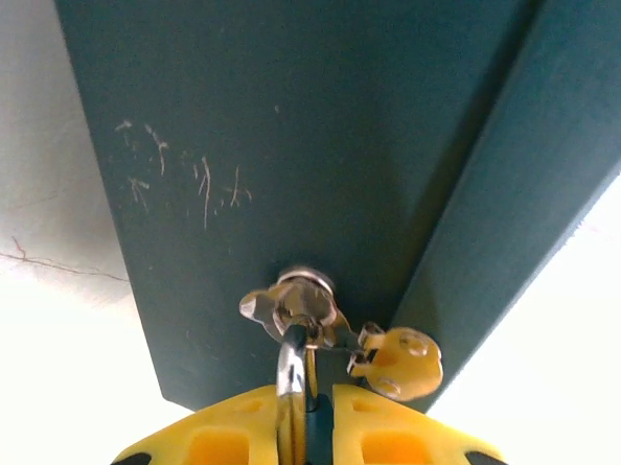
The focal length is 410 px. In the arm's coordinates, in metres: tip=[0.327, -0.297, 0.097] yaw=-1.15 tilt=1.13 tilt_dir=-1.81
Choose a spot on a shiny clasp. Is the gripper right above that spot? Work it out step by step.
Shiny clasp: pixel (306, 298)
Spot straight below the gripper: (138, 302)
Error right in the image ≈ 0.014 m
Error up in the image ≈ 0.023 m
Image right, in the arm's axes = (cos(yaw), sin(yaw)) = (cos(-1.15), sin(-1.15)) = (0.408, -0.913)
Image up, in the arm's axes = (-sin(yaw), cos(yaw)) = (0.913, 0.408)
Move = error right * image right + error up * image up = 0.014 * (0.408, -0.913) + 0.023 * (0.913, 0.408) = (0.027, -0.003) m
Target = tip + move = (0.327, -0.297) + (0.027, -0.003) = (0.354, -0.300) m
Length of the move = sqrt(0.027^2 + (-0.003)^2) = 0.027 m
Lined up (within 0.02 m)? 0.027 >= 0.02, so no
